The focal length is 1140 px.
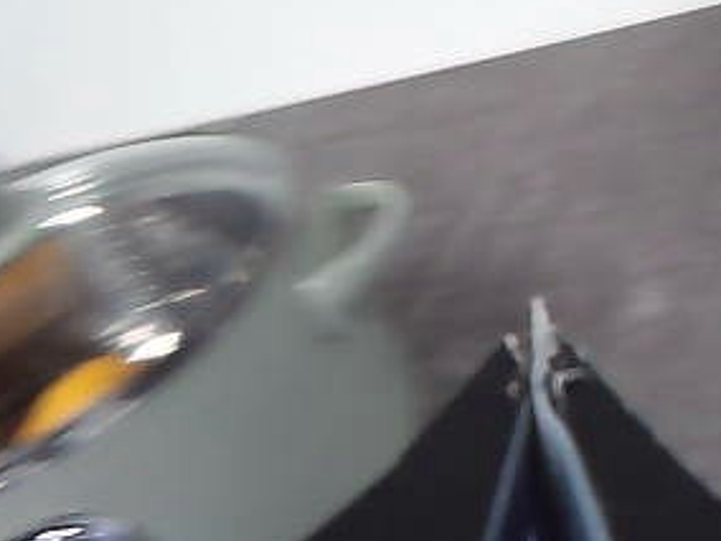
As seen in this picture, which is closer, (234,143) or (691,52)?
(234,143)

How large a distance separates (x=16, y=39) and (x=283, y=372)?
0.700 meters

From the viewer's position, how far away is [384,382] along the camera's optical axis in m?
0.456

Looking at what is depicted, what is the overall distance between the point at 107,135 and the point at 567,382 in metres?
0.974

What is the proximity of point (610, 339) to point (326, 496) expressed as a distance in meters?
0.161

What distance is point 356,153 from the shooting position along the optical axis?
0.807 m

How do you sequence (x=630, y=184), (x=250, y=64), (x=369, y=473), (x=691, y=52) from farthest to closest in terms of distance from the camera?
(x=250, y=64), (x=691, y=52), (x=630, y=184), (x=369, y=473)

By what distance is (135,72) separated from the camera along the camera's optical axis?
3.261ft

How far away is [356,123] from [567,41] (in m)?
0.168

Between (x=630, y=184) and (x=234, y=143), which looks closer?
(x=234, y=143)

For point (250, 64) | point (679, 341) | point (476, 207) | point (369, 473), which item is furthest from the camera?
point (250, 64)

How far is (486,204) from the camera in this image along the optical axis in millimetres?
667

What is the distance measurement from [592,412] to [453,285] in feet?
1.645

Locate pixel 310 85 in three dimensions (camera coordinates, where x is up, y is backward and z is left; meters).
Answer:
(0.151, -0.937, 0.041)

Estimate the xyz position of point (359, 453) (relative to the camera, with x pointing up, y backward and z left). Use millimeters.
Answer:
(-67, -436, 0)

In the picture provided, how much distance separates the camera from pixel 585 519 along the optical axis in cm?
9.2

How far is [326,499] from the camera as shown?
1.383ft

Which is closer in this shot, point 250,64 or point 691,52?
point 691,52

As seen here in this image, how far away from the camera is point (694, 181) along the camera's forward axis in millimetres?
591

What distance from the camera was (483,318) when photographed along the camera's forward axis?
0.572 m

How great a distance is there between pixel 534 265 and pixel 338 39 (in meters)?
0.372

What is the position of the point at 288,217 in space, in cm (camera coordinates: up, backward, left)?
(2.0, -43.6, 2.7)

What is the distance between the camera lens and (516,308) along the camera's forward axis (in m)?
0.568
